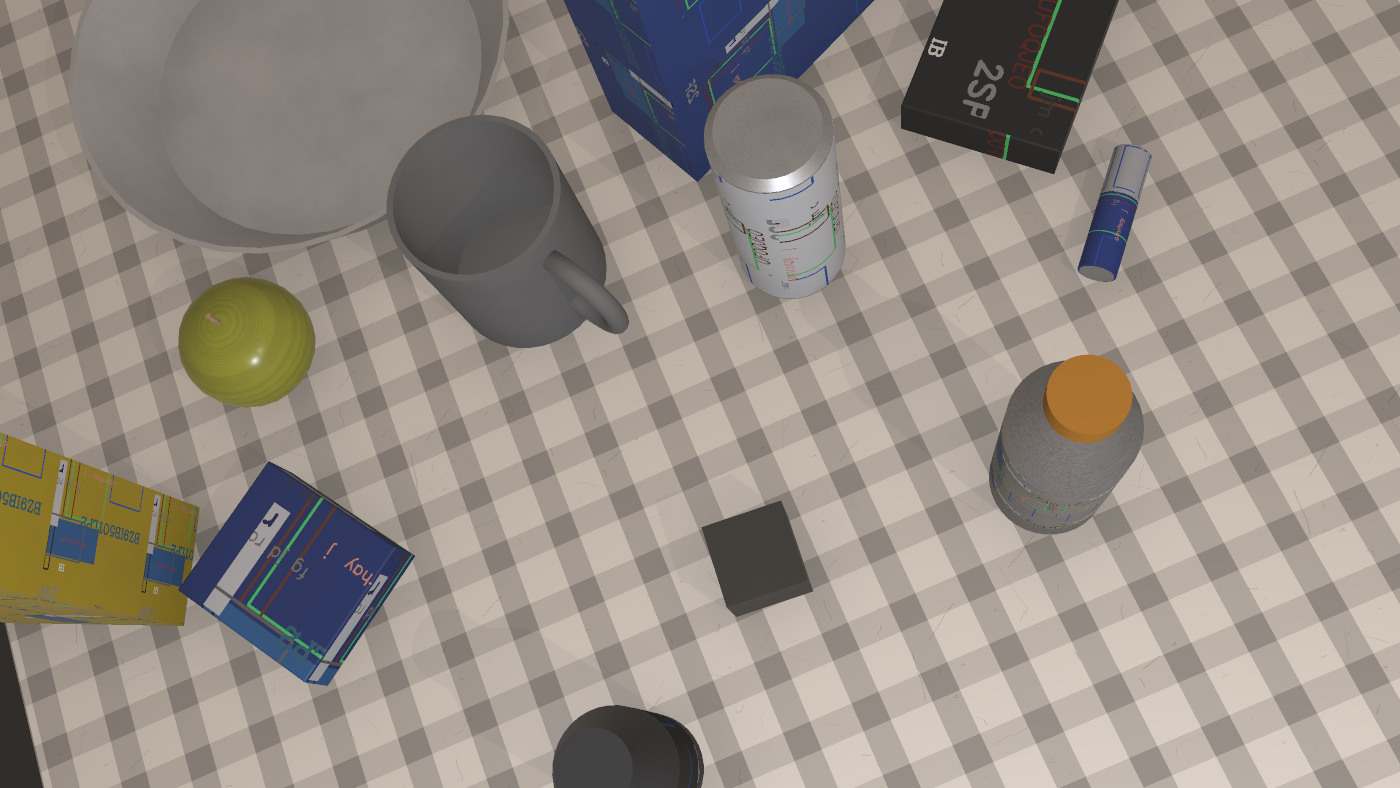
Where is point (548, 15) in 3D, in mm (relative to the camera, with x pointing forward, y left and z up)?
(721, 82, 206)

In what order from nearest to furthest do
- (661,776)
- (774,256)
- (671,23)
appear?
(661,776)
(671,23)
(774,256)

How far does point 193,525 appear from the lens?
2.182 ft

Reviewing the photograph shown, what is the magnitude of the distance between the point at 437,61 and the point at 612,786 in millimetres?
412

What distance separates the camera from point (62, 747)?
648 millimetres

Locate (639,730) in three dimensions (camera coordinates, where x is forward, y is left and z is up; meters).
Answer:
(0.519, 0.024, -0.132)

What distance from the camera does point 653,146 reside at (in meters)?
0.69

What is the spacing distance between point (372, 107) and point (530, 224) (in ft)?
0.38

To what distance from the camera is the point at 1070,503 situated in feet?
1.76

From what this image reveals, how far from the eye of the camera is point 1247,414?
24.00 inches

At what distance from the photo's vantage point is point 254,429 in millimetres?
679

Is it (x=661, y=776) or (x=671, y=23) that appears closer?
(x=661, y=776)

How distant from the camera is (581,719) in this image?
0.53 metres

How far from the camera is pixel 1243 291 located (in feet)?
2.05

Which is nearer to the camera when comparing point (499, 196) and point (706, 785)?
point (706, 785)

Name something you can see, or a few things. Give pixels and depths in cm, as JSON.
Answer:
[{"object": "can", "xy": [778, 183], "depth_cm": 53.0}, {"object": "block", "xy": [757, 559], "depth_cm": 58.6}]

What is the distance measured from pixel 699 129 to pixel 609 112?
7.8cm

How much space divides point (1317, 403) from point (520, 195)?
0.40 metres
